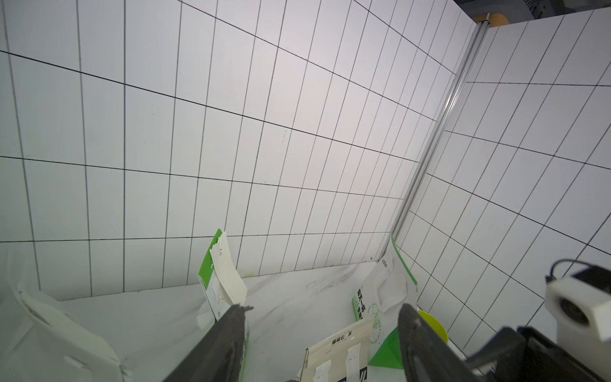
Query: quick check: the lined receipt at (232,283) left or right of the tool tip
Result: Left.
Query: How far must you still advance to be level with the lined receipt at (232,283)?
Result: Roughly 23.5 cm.
